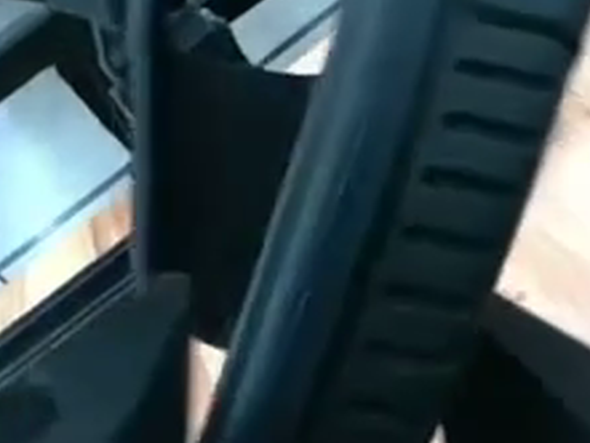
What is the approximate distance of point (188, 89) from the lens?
10.5cm

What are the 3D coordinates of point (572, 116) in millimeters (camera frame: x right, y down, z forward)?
(161, -62, 514)

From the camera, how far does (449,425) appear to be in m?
0.097

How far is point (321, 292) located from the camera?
7.3 centimetres

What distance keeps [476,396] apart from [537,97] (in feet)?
0.111

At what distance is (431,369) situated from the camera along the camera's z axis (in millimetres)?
78

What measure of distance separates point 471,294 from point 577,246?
38.9 centimetres

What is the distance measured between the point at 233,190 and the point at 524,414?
46mm

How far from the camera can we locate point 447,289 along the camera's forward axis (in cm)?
7.5

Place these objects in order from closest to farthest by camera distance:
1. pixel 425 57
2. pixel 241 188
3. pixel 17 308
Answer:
1. pixel 425 57
2. pixel 241 188
3. pixel 17 308

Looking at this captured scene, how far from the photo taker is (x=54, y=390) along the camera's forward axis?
2.86 inches

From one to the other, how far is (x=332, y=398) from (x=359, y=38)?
0.102 ft

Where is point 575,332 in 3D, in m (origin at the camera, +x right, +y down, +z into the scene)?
(0.127, 0.050, 0.410)

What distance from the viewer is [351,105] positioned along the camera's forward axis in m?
0.070

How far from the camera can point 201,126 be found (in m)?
0.107

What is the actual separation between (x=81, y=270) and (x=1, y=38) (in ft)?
1.060

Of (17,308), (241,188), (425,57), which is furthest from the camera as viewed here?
(17,308)

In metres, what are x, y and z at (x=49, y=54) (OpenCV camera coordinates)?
(-0.256, -0.174, 0.874)

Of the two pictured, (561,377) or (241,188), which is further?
(241,188)

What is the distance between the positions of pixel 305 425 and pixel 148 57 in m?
0.047

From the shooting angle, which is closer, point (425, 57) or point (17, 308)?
point (425, 57)

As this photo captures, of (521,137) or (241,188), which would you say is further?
(241,188)

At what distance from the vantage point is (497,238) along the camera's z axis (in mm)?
74
